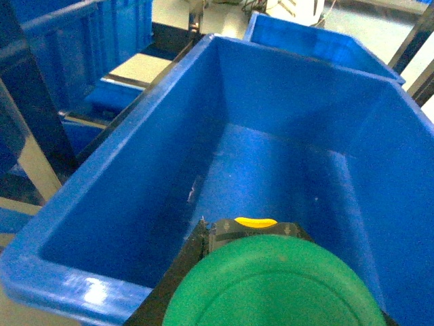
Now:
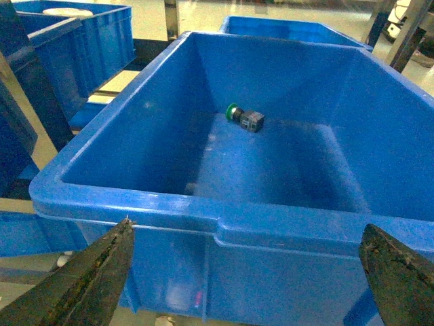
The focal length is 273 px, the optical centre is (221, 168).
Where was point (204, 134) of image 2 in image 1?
[212, 148]
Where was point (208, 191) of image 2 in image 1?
[207, 216]
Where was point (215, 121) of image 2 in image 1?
[225, 132]
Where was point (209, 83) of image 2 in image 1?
[225, 92]
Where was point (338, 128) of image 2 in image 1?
[353, 159]
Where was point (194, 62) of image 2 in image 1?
[213, 69]
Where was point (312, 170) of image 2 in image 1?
[319, 206]
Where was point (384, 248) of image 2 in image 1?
on the gripper
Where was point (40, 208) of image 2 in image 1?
[7, 293]
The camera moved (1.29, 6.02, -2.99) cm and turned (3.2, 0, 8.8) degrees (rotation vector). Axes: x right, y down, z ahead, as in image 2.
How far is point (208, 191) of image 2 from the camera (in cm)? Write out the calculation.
Same point in image 1: (207, 216)
Lens distortion: small
With the camera's turn undone = (207, 216) rotated by (-3.2, 0, -8.8) degrees = (216, 233)
Parallax in y = 233 − 191 = 42 px
Pixels from centre = 233 − 168 = 65 px
Depth = (focal length × move down − pixels from centre × move ahead) / parallax = (273 × 6.02 − 65 × (-2.99)) / 42 = (1643.46 − (-194.35)) / 42 = 1837.81 / 42 = 43.8 cm
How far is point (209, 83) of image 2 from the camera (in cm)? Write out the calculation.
Same point in image 1: (225, 92)
Lens distortion: small
With the camera's turn undone = (225, 92) rotated by (-3.2, 0, -8.8) degrees = (215, 108)
Parallax in y = 108 − 83 = 25 px
Pixels from centre = 108 − 168 = -60 px
Depth = (focal length × move down − pixels from centre × move ahead) / parallax = (273 × 6.02 − (-60) × (-2.99)) / 25 = (1643.46 − 179.4) / 25 = 1464.06 / 25 = 58.6 cm
